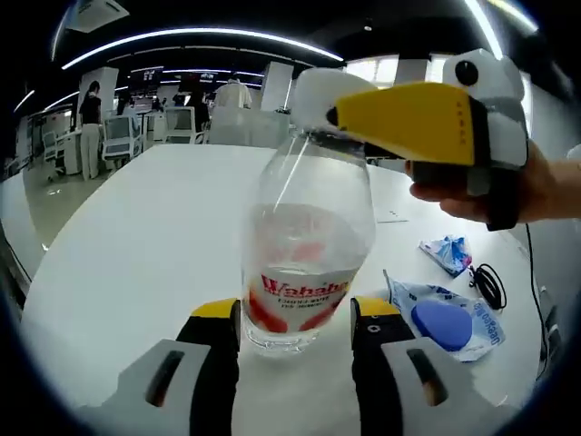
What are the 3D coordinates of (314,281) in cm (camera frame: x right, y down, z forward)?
(0.7, 2.4, 6.8)

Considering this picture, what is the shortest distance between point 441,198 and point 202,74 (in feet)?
11.152

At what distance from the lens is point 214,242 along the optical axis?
225 millimetres

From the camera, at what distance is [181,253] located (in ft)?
0.628

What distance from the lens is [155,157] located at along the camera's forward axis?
47.2 centimetres

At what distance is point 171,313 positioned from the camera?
12.6 cm

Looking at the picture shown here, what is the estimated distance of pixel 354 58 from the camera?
316.5cm

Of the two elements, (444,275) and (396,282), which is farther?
(444,275)

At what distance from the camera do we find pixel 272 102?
16.444ft

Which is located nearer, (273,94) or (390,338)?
(390,338)

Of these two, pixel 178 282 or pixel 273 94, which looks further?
pixel 273 94

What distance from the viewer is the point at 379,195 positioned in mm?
539

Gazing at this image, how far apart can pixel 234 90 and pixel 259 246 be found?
2.603 meters

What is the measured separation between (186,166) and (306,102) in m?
0.492

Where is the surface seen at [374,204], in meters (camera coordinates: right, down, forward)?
(0.199, -0.029, 0.460)

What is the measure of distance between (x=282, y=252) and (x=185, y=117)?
94.34 inches

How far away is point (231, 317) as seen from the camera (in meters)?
0.084
